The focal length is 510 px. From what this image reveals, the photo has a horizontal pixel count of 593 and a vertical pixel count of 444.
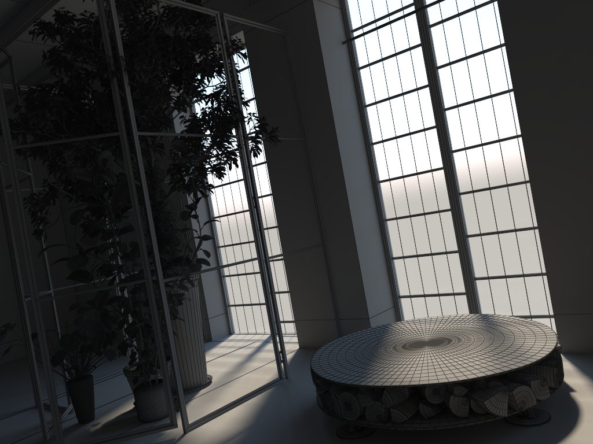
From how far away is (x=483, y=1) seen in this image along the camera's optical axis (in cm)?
471

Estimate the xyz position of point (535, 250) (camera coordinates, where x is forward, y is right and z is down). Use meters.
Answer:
(4.66, 2.17, 0.26)

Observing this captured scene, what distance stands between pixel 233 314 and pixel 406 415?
4620mm

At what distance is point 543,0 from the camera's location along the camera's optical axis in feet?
12.8

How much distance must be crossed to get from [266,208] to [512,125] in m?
3.16

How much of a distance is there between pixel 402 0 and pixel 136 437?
15.2 feet

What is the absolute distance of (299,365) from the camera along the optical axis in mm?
5076

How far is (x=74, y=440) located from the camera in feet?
13.3

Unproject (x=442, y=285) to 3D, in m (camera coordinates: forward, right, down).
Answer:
(5.25, 1.49, 0.65)

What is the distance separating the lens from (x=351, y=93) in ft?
18.1

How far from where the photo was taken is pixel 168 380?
12.3 ft

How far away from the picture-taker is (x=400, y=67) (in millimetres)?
5285

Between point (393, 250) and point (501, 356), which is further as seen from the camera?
point (393, 250)

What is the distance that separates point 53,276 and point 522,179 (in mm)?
7783

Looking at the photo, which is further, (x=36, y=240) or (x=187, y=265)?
(x=36, y=240)

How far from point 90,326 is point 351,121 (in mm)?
3252

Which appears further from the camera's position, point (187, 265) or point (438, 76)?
point (438, 76)

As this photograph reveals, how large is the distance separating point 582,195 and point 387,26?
2.63 meters

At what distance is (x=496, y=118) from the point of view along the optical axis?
4.74 metres

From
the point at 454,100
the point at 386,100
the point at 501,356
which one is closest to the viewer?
the point at 501,356

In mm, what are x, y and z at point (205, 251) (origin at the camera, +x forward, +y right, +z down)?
(3959, -699, 225)

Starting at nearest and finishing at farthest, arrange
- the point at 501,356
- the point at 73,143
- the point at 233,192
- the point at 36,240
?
the point at 501,356 → the point at 73,143 → the point at 233,192 → the point at 36,240

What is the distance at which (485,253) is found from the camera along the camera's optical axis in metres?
4.94
